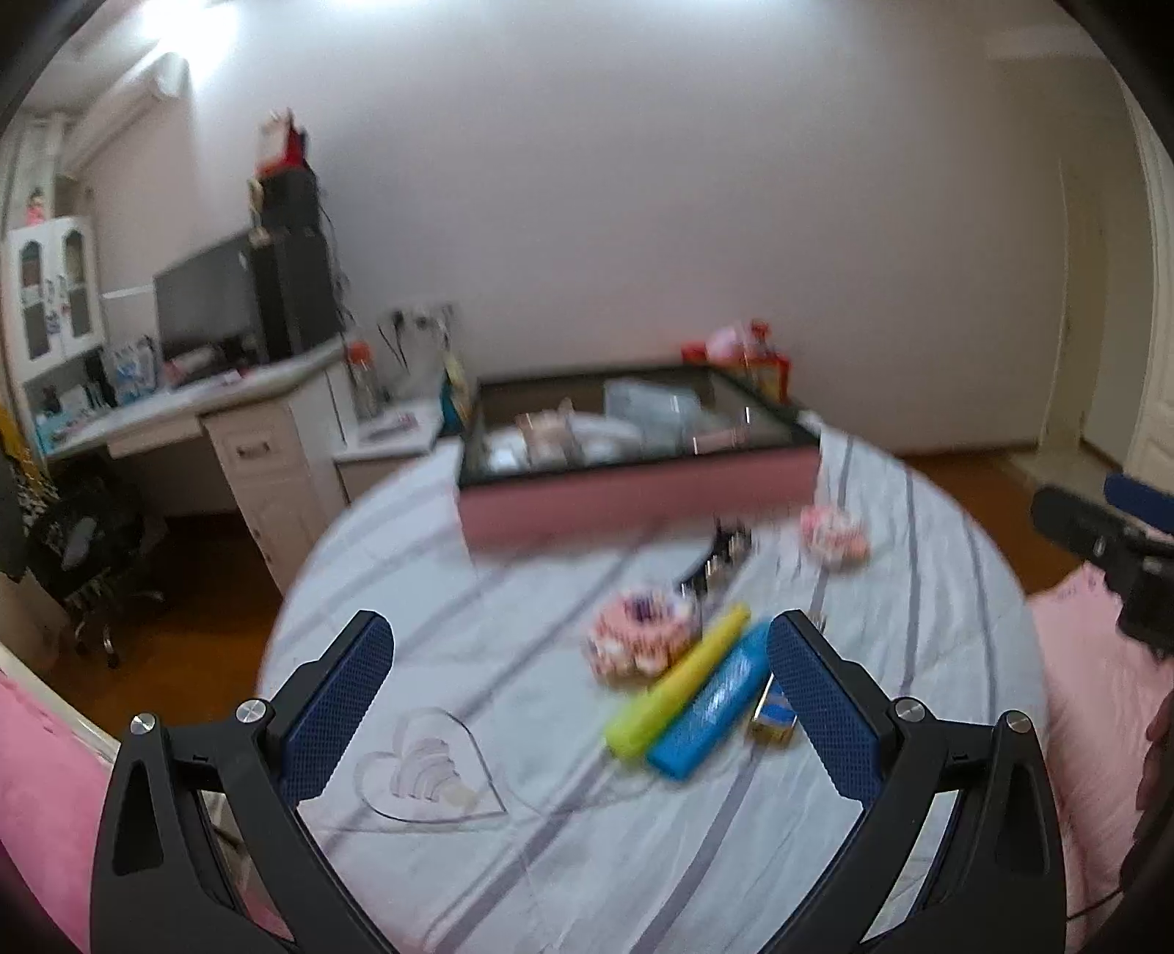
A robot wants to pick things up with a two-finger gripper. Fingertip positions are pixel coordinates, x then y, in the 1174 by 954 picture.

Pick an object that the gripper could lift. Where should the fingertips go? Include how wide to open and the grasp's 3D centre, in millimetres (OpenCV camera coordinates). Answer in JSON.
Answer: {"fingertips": [[781, 550], [885, 546]], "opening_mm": 84, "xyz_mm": [179, 45, 272]}

